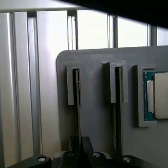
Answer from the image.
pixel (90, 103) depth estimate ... 17 centimeters.
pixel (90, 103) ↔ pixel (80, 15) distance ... 9 centimeters.
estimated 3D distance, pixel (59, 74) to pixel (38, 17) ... 6 centimeters.
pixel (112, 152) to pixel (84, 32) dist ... 12 centimeters.
